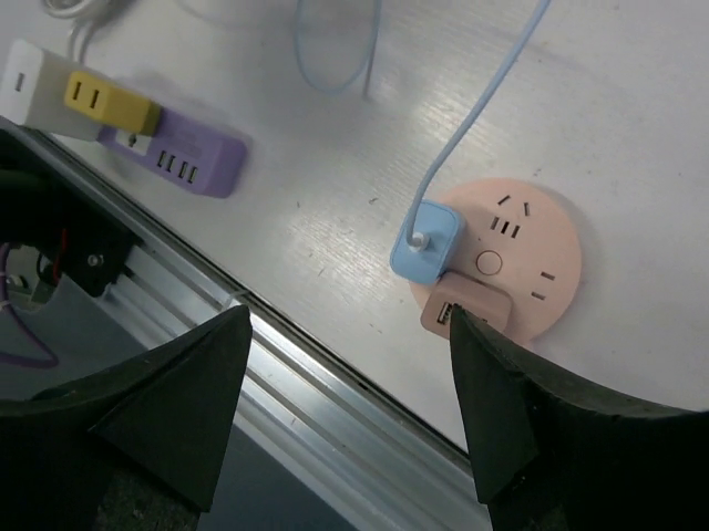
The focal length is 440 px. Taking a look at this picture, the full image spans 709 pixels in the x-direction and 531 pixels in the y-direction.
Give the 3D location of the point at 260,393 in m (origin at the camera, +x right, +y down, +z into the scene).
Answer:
(-0.081, 0.103, 0.343)

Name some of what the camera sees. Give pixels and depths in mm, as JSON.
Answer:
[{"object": "round pink plastic socket disc", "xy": [521, 267], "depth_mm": 251}, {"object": "small blue square plug", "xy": [430, 249], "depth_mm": 225}]

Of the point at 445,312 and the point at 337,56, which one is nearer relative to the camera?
the point at 445,312

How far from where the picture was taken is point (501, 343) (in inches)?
4.19

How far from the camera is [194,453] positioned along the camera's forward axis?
10.2 cm

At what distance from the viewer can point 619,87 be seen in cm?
25.5

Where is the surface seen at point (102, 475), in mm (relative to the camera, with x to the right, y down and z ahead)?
(-41, 33, 67)

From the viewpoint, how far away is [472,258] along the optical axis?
0.259 m

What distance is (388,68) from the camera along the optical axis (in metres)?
0.298

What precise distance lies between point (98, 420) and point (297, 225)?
0.267m

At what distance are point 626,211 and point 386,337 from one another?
0.564 ft

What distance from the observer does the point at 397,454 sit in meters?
0.310

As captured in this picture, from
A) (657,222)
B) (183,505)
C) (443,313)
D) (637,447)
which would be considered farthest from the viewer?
(657,222)

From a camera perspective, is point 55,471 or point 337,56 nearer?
point 55,471

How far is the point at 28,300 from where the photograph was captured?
1.363 ft

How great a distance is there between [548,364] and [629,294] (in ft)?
0.668

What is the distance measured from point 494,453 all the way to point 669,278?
0.219m

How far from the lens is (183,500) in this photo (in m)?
0.096
